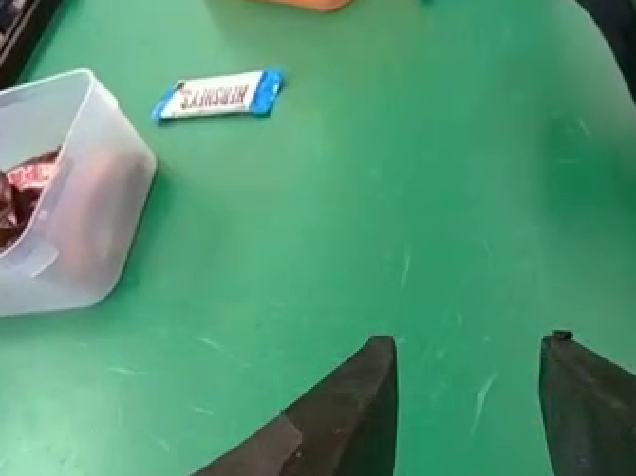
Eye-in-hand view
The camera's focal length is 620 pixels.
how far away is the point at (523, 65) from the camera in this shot ~31.3 cm
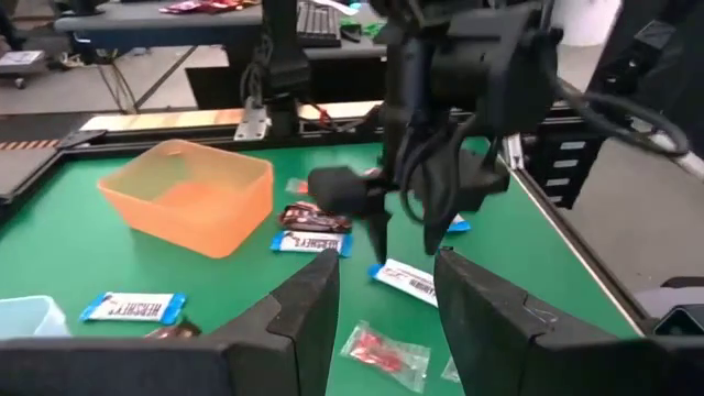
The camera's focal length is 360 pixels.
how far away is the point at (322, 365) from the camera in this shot ~8.1 cm
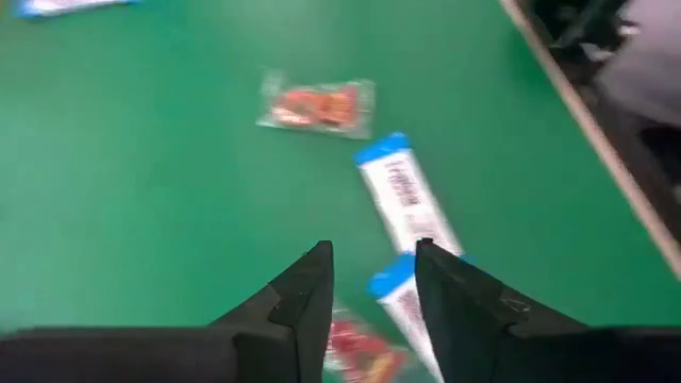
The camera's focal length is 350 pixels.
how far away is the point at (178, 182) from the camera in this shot ~22.8 cm
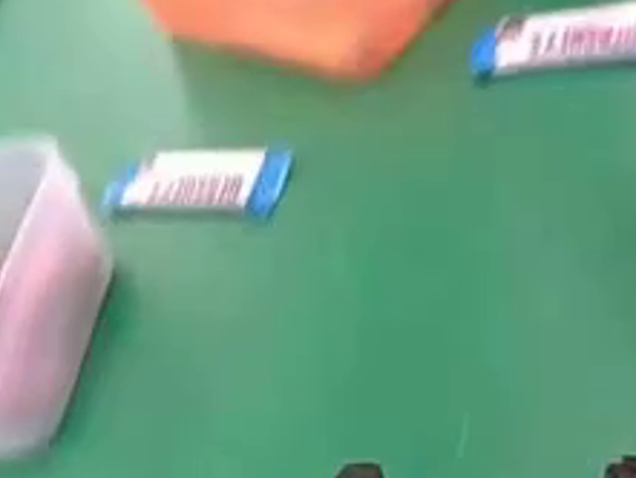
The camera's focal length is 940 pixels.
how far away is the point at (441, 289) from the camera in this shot ~37.5 cm
